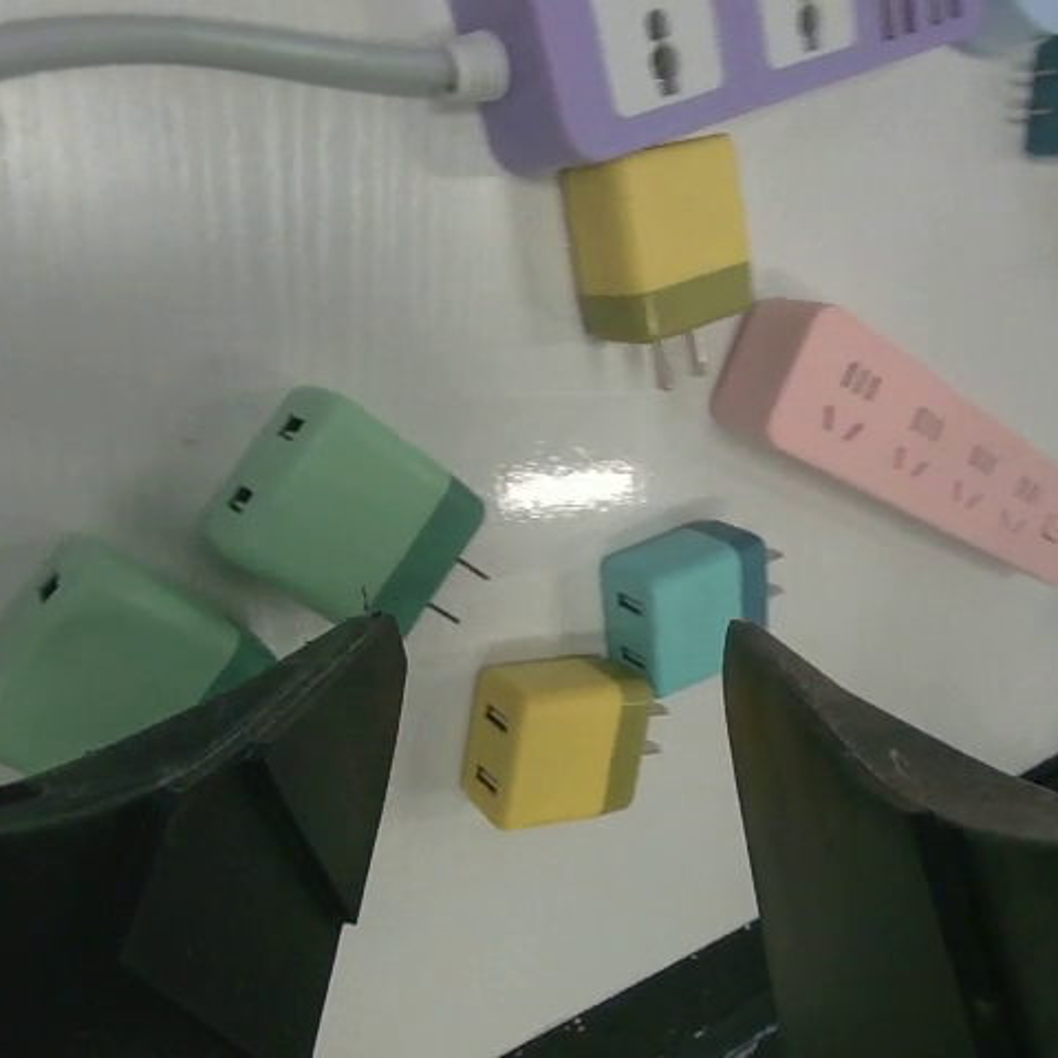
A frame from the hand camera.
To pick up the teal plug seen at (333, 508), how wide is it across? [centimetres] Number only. 5.0
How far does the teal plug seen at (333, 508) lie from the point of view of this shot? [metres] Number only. 0.175
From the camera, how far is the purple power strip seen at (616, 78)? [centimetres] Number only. 18.4
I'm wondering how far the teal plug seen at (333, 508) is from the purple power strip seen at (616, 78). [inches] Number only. 4.3
